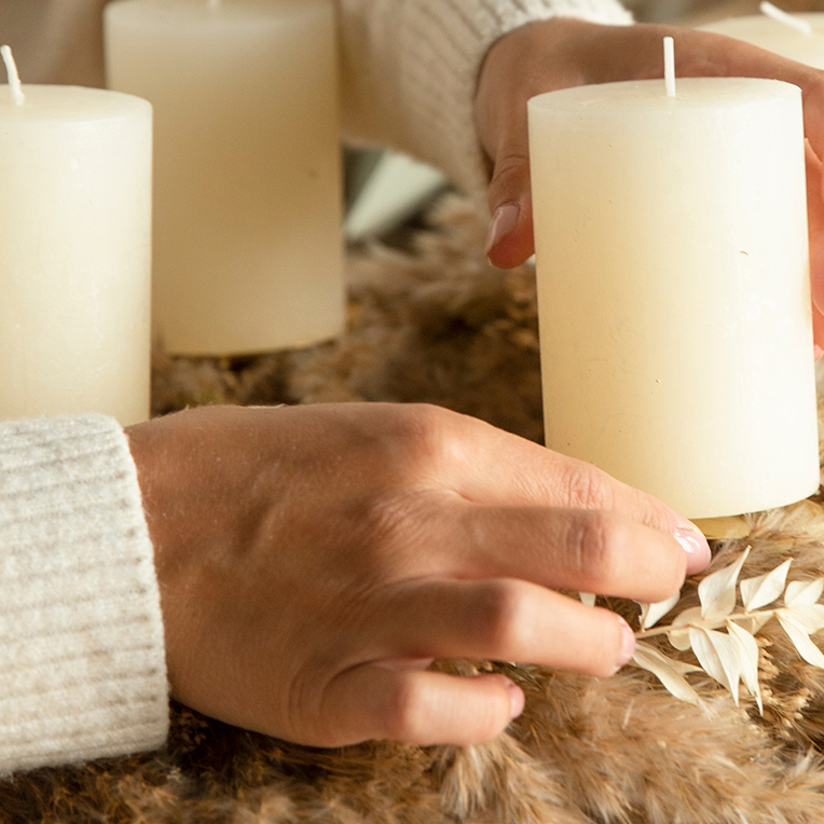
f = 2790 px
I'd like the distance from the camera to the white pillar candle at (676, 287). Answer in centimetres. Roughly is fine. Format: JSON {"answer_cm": 65}
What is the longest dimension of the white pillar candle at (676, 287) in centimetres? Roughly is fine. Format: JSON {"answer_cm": 10}
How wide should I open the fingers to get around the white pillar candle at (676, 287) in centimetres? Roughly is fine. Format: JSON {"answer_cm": 6}
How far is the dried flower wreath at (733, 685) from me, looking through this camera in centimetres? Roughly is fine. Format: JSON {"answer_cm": 65}
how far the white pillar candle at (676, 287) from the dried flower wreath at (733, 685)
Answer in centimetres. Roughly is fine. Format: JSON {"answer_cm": 9}
